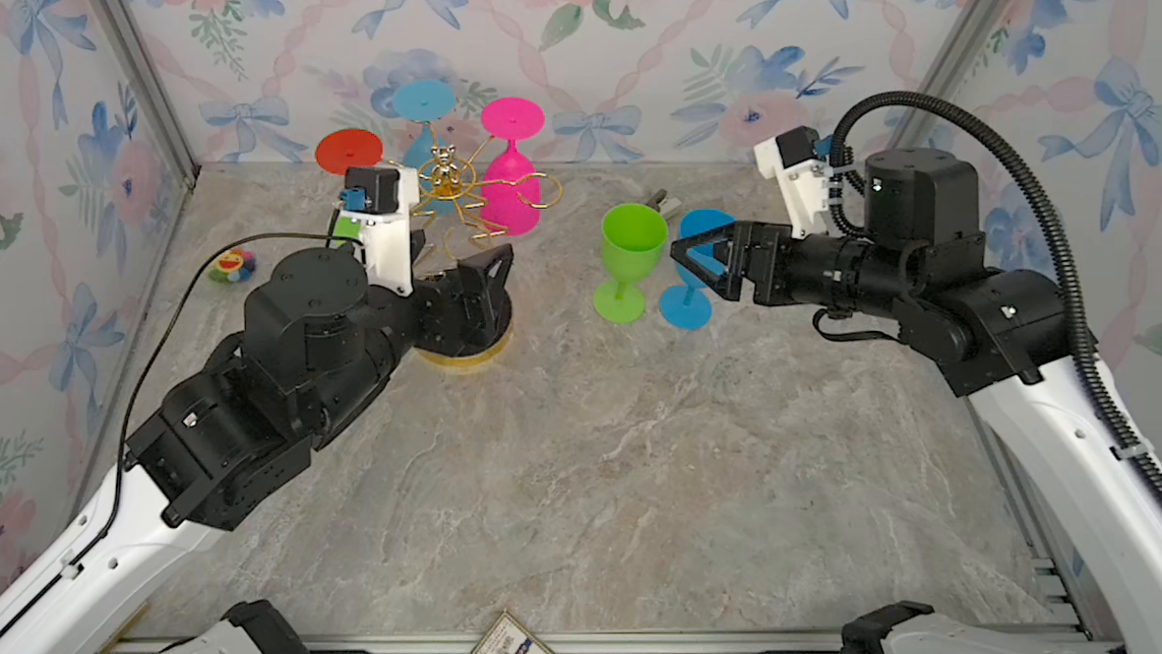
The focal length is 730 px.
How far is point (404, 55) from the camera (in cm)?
110.4
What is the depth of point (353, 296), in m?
0.43
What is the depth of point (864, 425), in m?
0.95
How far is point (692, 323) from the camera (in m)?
1.05
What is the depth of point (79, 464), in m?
0.96
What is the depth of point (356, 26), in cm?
106.5
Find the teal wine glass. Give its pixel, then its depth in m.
(423, 102), 0.881 m
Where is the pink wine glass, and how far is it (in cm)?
(511, 182), 80.9 cm
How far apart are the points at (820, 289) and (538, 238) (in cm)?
59.8
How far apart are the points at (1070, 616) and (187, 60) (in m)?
1.34
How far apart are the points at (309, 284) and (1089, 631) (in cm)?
98.1
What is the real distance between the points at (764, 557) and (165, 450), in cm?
69.5
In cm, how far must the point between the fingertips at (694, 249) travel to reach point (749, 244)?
9.7
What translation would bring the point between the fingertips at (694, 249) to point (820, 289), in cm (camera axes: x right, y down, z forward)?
7.0, 3.0, -10.6
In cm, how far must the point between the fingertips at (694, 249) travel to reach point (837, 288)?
14.4
